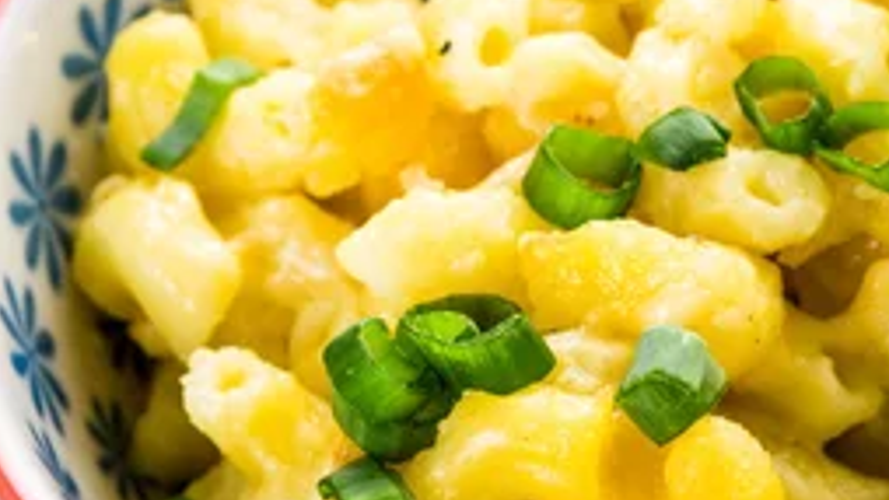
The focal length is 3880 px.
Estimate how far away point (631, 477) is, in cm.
33.9
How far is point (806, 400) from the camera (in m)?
0.352
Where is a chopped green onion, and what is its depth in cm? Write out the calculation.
Location: (477, 344)
Endpoints: (400, 319), (554, 365)
Size in the image = √((554 − 400)² + (365 − 319)²) = 161 px
Actual size ≈ 1.4 cm
Distance = focal length × actual size / size in the image = 3880 × 1.4 / 161 = 33.7 cm
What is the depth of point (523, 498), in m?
0.335
